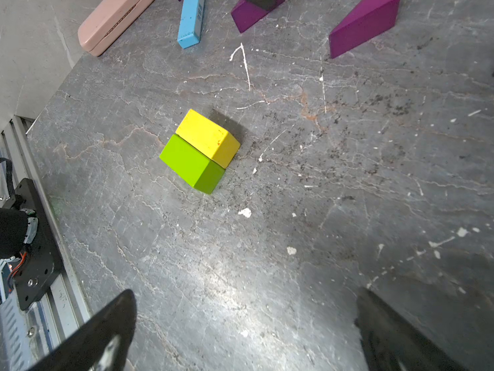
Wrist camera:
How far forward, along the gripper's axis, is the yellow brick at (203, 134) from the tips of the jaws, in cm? 14.6cm
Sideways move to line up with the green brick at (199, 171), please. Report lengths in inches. Left by 1.9in
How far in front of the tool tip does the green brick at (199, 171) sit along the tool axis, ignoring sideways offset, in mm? 121mm
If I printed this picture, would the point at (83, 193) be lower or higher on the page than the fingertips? Higher
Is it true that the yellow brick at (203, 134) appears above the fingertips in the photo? Yes
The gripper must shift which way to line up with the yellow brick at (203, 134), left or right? Left
